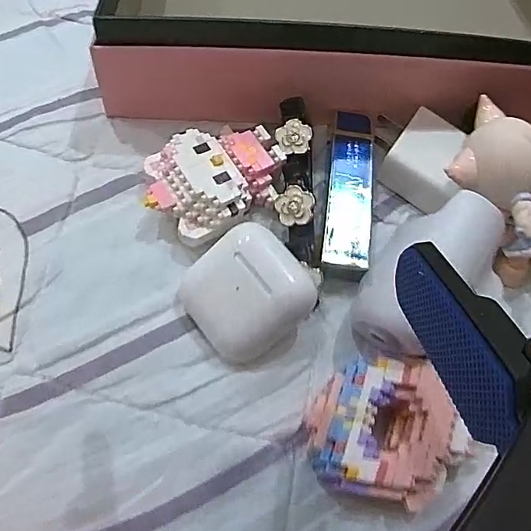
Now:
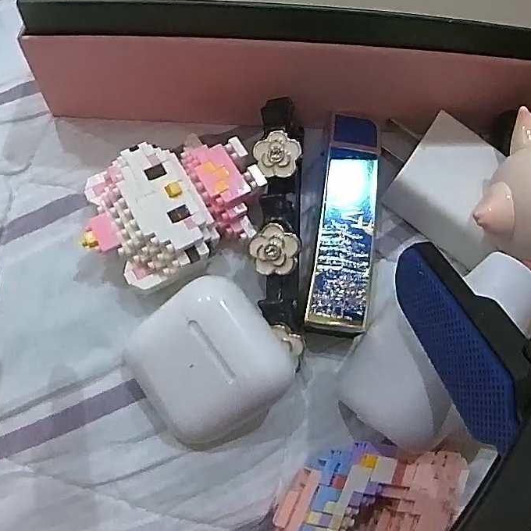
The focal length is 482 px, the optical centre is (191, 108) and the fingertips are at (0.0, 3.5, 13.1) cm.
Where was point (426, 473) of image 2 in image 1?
[429, 374]
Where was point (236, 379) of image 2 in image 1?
[273, 294]
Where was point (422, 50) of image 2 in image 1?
[408, 56]
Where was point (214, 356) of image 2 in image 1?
[256, 279]
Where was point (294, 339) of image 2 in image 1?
[314, 272]
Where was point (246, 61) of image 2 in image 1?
[268, 67]
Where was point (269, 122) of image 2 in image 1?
[286, 115]
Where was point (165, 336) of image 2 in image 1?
[215, 268]
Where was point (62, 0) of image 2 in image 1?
[130, 16]
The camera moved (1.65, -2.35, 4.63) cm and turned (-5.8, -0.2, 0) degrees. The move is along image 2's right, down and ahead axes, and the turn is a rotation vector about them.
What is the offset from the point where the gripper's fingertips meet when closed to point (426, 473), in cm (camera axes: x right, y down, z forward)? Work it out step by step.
In image 1: (429, 374)
Lens distortion: too large to triangulate
Estimated depth ≈ 9.1 cm
Right of the camera ≈ 6.4 cm
Down from the camera ≈ 10.0 cm
From the fingertips = (right, down, depth) − fingertips = (6.4, 10.0, 9.1) − (0.0, 3.5, 13.1) = (6.4, 6.5, -4.0) cm
Would closing now pinch that exact spot? no
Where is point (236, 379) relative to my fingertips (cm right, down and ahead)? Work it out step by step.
In image 1: (273, 294)
Lens distortion: too large to triangulate
Estimated depth ≈ 11.1 cm
Right of the camera ≈ 1.2 cm
Down from the camera ≈ 7.1 cm
From the fingertips = (right, down, depth) − fingertips = (1.2, 7.1, 11.1) − (0.0, 3.5, 13.1) = (1.2, 3.6, -2.0) cm
Would closing now pinch that exact spot? no
